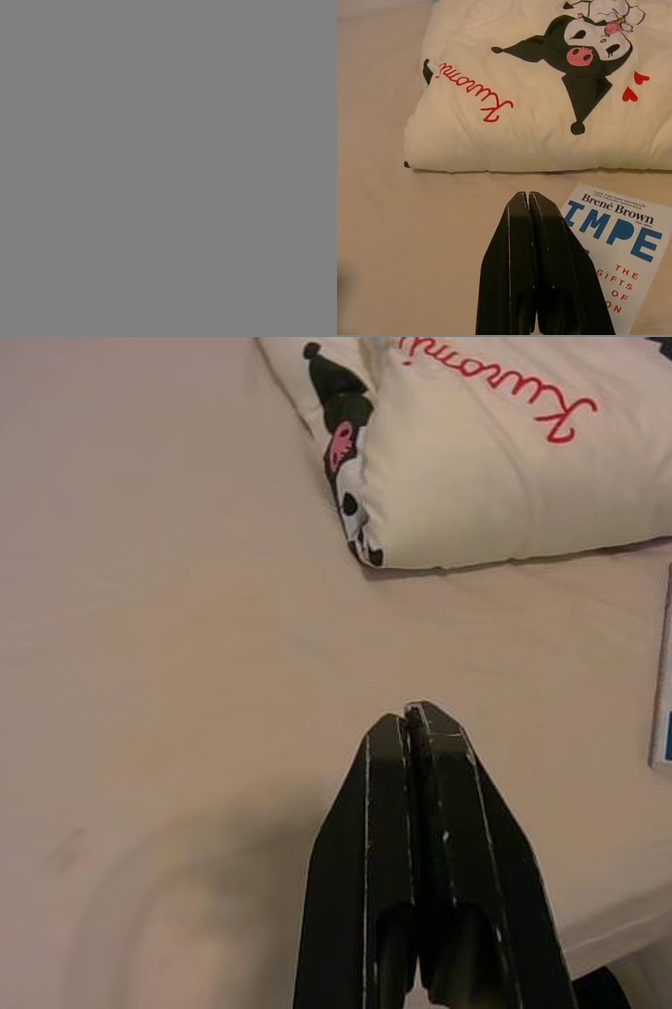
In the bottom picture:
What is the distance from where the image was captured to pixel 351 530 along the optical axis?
0.443 m

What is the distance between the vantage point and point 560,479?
1.292ft

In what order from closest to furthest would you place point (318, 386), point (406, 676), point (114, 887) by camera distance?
1. point (114, 887)
2. point (406, 676)
3. point (318, 386)

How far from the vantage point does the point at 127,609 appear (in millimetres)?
438

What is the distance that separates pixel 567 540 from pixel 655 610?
90 millimetres

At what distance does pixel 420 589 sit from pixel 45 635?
10.99 inches

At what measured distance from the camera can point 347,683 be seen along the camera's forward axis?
0.402m

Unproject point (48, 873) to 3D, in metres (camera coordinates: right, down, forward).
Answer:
(-0.169, 0.118, 0.348)

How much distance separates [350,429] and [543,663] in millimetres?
234

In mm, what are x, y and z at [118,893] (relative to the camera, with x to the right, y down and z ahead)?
(-126, 128, 341)

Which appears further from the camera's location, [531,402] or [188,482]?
[188,482]

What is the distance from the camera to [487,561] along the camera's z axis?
445mm

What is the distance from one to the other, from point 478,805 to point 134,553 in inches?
17.43

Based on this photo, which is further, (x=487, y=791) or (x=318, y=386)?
(x=318, y=386)

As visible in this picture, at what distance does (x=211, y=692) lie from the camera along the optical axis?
1.315ft

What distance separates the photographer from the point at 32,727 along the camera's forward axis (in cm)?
39.4

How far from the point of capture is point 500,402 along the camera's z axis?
0.394 m

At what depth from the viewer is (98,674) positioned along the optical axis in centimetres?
41.2

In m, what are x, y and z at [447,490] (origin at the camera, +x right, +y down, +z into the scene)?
(0.077, -0.126, 0.392)

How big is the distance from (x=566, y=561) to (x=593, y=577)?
2.5 centimetres

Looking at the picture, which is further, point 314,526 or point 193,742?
point 314,526

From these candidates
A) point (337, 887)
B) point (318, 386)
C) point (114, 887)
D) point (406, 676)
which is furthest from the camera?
point (318, 386)

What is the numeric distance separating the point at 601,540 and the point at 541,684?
0.135 metres
